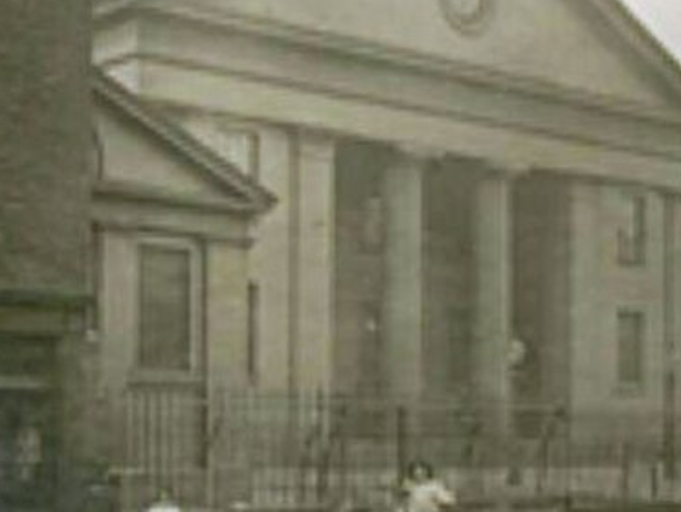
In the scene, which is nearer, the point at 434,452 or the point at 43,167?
the point at 43,167

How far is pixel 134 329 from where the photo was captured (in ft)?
85.3

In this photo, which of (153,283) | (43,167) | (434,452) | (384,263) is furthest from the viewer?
(384,263)

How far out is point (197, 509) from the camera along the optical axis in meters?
23.7

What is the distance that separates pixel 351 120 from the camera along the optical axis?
36.9 m

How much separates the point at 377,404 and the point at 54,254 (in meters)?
13.3

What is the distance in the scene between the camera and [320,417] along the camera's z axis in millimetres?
23939

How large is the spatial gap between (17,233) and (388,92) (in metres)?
18.2

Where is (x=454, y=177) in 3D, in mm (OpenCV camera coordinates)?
(2530, -1755, 42237)

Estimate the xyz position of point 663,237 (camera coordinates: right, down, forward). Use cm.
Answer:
(763, -43, 4484)

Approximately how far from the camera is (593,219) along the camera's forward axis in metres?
43.2

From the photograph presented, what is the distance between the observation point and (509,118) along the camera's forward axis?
40.4m

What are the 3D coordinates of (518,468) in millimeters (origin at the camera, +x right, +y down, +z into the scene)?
(2538, 3036, 27081)

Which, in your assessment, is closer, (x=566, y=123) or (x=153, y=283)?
(x=153, y=283)

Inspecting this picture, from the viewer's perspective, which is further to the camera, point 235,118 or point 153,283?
point 235,118

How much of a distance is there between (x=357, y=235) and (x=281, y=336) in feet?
17.8

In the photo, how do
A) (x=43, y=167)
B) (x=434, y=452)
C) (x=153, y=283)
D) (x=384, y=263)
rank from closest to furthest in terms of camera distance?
(x=43, y=167), (x=153, y=283), (x=434, y=452), (x=384, y=263)

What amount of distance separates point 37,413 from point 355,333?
775 inches

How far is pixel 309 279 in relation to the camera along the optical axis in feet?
118

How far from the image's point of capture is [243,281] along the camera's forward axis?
27398mm

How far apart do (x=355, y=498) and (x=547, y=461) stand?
17.7 feet

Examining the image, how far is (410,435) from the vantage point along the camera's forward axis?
27511mm

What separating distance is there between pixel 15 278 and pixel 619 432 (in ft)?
59.7
